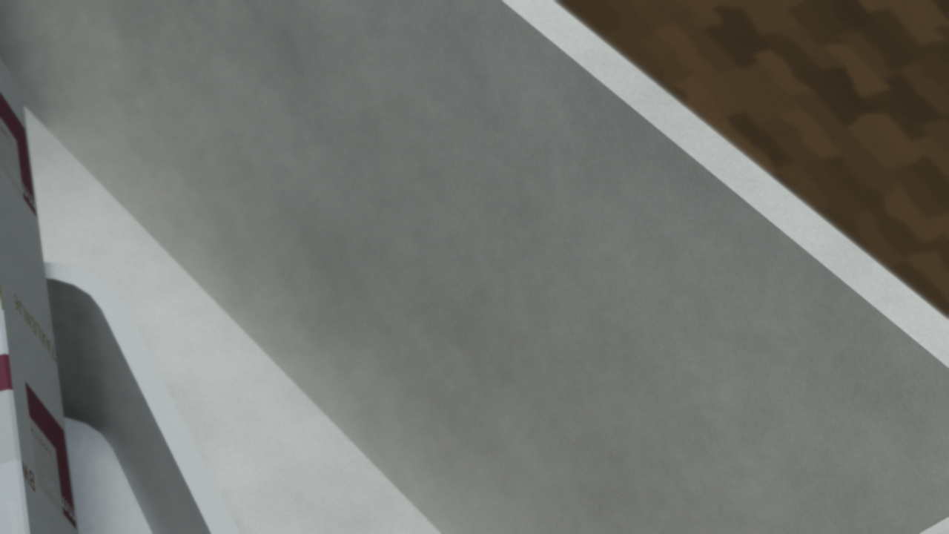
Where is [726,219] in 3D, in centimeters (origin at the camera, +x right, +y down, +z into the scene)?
(4.7, -0.9, 54.3)

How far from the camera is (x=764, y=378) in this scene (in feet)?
1.815

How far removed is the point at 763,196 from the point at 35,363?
0.635 feet

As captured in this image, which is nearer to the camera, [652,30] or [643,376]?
[643,376]

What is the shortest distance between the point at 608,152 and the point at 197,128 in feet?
0.605

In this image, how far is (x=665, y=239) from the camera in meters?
0.564

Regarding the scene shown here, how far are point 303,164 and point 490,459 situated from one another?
0.084 m

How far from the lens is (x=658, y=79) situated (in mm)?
1873

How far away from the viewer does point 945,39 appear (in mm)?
1914

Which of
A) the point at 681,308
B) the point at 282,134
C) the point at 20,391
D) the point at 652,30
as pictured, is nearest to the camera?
the point at 681,308

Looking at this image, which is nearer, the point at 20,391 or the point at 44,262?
the point at 20,391

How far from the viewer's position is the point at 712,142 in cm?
54.8

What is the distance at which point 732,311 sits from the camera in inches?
21.81

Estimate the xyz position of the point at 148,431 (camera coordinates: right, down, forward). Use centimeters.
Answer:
(-7.5, 3.8, 66.7)

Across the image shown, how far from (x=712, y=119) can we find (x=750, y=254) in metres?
1.310

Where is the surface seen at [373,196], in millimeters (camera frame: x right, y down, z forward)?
(-23, -16, 660)

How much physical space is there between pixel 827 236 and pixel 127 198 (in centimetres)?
29.8

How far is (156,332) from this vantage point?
2.460ft

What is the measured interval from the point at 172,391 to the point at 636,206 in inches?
7.96

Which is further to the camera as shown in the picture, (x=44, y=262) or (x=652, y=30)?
(x=652, y=30)

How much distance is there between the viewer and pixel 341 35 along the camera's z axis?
0.643 metres

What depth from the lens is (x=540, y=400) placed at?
63.1cm

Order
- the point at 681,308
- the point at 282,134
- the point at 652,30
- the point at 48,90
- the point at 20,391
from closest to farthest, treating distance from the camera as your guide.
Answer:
the point at 681,308, the point at 20,391, the point at 282,134, the point at 48,90, the point at 652,30
